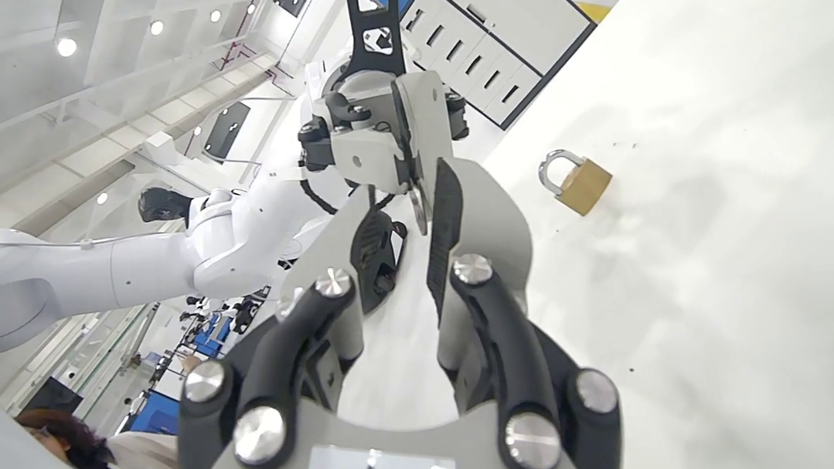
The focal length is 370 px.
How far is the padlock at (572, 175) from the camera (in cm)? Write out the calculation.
True span ~ 4.2 cm
Opposite edges: (557, 199), (585, 158)
Span in the image = sqrt((585 - 557)**2 + (199 - 158)**2) = 50 px
Distance = focal length * true span / span in the image = 370 * 4.2 / 50 = 31.1 cm
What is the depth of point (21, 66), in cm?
328.9
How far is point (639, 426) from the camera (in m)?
0.200
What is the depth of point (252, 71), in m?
5.971
